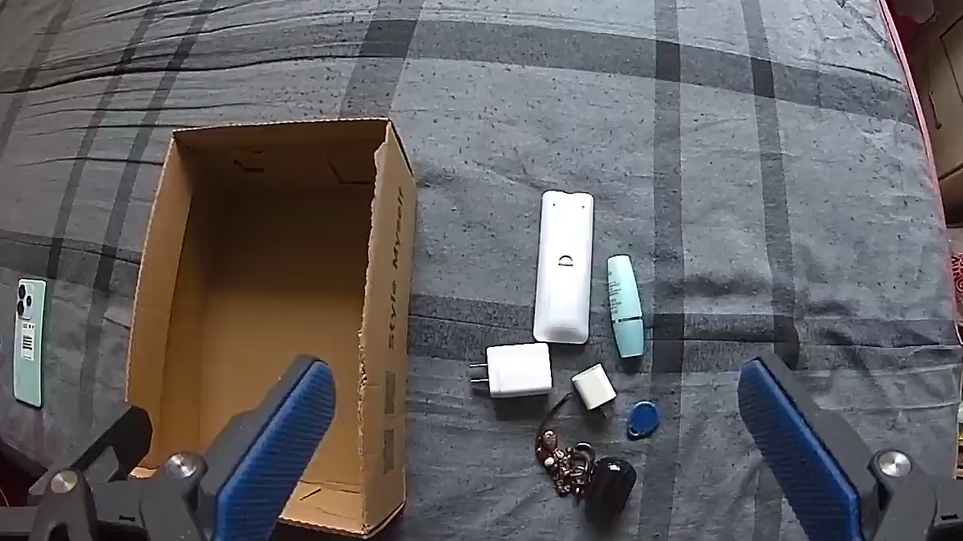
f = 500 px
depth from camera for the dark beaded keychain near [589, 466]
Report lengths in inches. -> 14.7 inches
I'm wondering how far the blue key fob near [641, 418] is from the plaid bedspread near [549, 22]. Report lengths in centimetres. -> 41.0 centimetres
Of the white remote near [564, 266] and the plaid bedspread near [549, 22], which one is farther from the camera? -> the plaid bedspread
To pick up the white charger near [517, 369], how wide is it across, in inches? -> 1.7 inches
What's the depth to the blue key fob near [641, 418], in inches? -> 15.2 inches
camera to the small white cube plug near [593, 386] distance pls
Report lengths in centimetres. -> 37.9 centimetres
